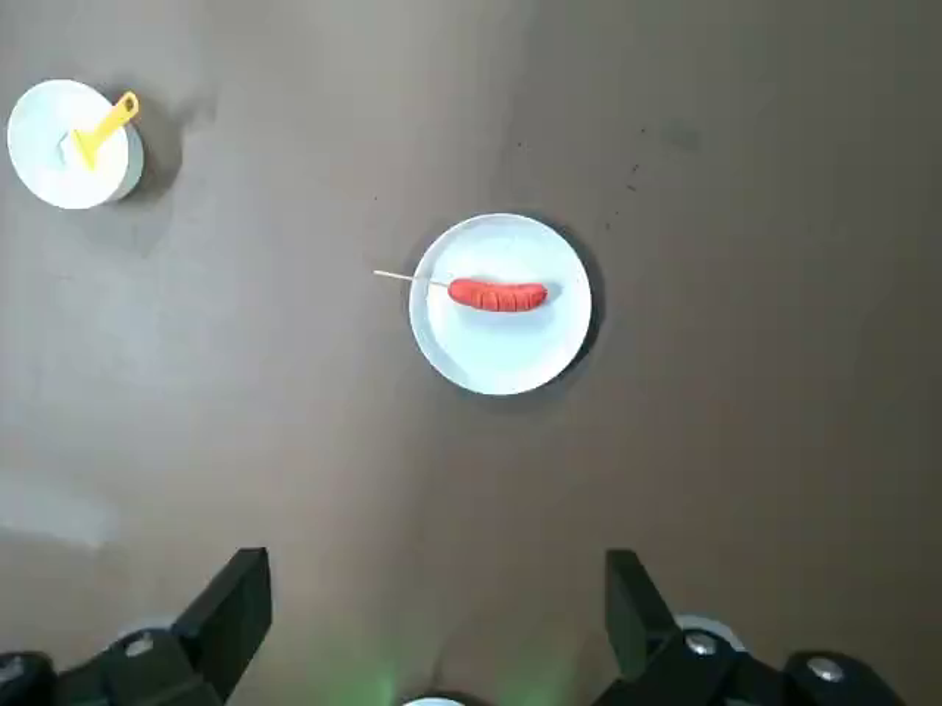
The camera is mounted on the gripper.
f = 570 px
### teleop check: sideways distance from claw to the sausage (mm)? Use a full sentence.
The horizontal offset in the image from the tool tip to the sausage is 7 millimetres right.

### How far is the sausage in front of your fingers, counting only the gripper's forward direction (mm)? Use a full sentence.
Only counting the approach direction, the sausage is forward of the fingertip plane by 419 millimetres.

